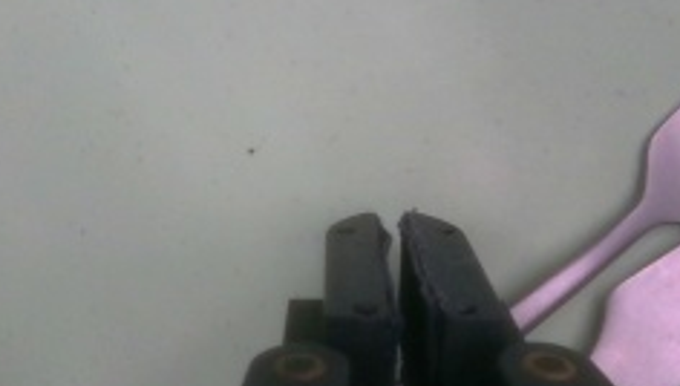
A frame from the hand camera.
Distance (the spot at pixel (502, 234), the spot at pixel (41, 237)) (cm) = 9
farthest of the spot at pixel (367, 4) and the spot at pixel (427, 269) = spot at pixel (367, 4)
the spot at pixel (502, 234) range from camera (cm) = 12
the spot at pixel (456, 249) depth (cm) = 9
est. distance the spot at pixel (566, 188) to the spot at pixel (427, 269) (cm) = 5
